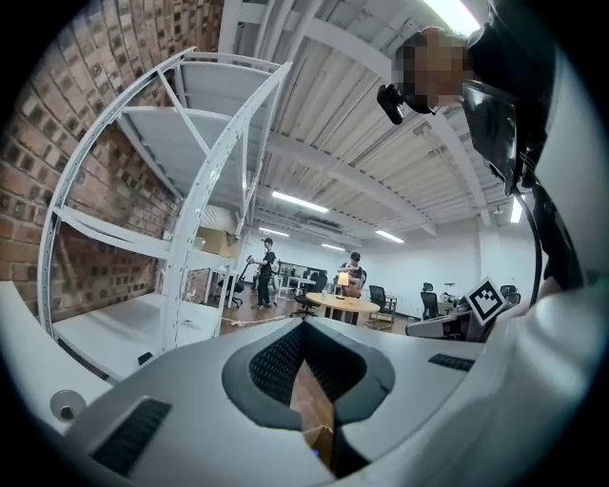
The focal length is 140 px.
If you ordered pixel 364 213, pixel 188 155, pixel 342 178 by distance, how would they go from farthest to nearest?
pixel 364 213 → pixel 342 178 → pixel 188 155

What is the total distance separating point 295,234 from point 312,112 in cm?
367.2

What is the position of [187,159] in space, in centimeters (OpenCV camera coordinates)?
(-57.0, -40.5, 53.2)

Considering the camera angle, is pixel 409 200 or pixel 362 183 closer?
pixel 362 183

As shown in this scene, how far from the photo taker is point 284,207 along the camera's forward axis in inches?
167.23

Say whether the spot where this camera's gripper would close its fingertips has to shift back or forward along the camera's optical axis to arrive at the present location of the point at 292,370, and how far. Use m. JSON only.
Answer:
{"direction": "back", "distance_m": 0.027}

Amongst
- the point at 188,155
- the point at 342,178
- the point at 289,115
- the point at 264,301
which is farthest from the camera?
the point at 264,301

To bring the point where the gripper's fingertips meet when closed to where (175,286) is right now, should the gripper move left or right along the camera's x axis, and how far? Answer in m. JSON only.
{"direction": "left", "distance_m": 0.259}

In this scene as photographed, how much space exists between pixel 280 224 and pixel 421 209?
4162 millimetres

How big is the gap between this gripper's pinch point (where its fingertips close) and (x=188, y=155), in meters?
0.81

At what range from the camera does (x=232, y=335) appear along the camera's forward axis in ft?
0.24

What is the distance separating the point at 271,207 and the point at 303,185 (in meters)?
1.58

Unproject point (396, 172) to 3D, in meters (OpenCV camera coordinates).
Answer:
(1.684, -1.279, 2.243)

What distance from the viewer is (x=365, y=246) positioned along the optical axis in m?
5.38

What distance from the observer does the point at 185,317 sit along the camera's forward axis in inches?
26.01

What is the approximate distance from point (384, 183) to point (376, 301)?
2.76 m

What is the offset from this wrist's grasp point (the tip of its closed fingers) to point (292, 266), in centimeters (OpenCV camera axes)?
(-40.6, 76.3, 455.0)

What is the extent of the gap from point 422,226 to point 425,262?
4.042 feet

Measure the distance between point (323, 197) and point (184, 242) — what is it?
350.2cm

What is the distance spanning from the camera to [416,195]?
2682mm

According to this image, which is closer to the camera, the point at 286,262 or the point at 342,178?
the point at 342,178

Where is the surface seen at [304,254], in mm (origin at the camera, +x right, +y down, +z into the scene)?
(-25, 423, 4830)

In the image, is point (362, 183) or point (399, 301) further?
point (399, 301)

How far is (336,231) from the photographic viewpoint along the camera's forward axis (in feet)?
16.17

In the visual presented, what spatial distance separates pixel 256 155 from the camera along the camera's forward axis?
1.02m

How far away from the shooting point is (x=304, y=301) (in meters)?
3.00

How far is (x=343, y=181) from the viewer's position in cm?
235.6
